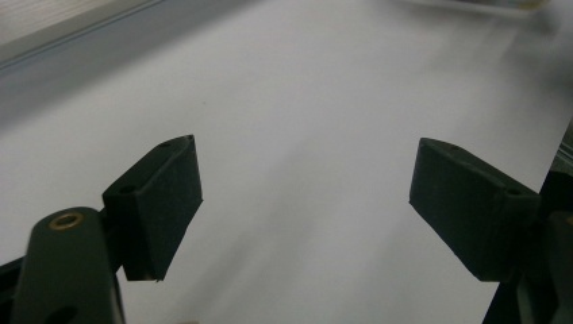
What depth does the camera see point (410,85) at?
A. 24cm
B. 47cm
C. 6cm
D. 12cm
A. 24cm
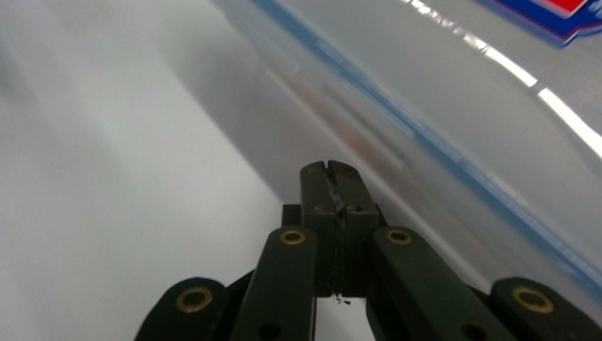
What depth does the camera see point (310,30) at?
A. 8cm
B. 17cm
B. 17cm
